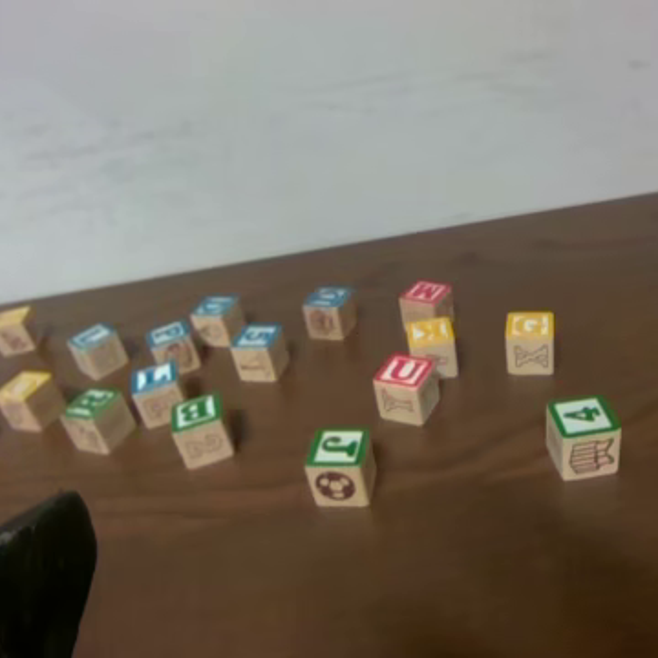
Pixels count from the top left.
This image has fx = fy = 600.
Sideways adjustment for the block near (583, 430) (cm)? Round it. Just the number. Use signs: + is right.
10
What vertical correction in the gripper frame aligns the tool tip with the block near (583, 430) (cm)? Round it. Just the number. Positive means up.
-10
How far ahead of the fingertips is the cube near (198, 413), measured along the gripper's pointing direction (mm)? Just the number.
234
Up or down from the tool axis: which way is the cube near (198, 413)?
down
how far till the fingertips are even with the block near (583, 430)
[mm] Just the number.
181
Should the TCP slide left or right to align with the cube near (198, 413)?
left
